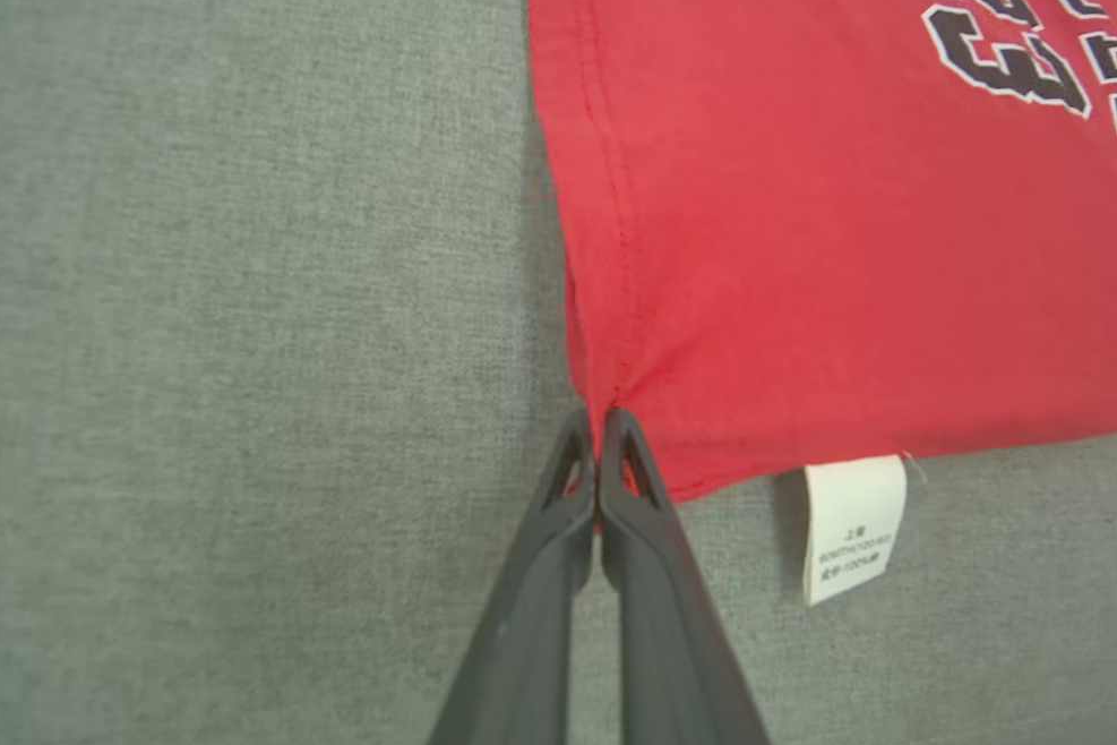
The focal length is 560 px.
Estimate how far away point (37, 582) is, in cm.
8.1
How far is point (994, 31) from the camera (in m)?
0.189
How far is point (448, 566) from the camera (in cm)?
9.7
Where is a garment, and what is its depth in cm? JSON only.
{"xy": [942, 233], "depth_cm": 14.9}
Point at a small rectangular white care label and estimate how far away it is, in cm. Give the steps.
Position in the image: (857, 488)
Edges: (854, 586), (855, 460)
Size in the image = sqrt((855 - 854)^2 + (586 - 460)^2) = 126 px
Physical size: about 2.7 cm
Depth = focal length * physical size / size in the image = 560 * 2.7 / 126 = 12.0 cm
